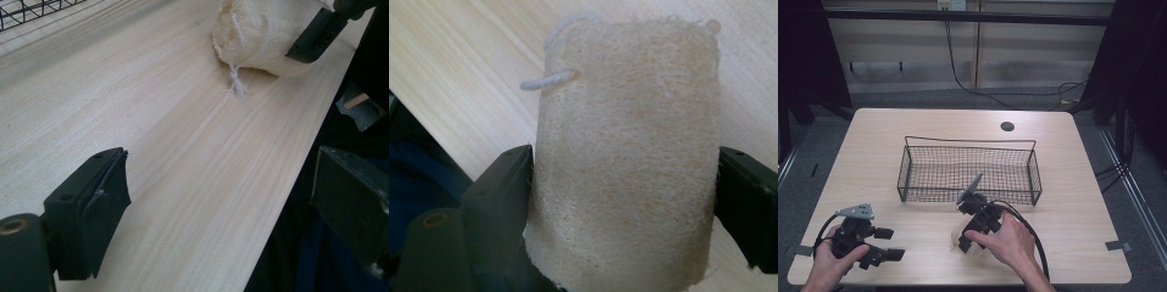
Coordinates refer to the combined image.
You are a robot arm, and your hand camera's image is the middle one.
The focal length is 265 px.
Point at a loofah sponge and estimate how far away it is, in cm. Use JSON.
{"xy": [625, 158], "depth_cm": 6.0}
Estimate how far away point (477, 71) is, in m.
0.148
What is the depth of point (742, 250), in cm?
7.8
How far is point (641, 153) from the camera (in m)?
0.059
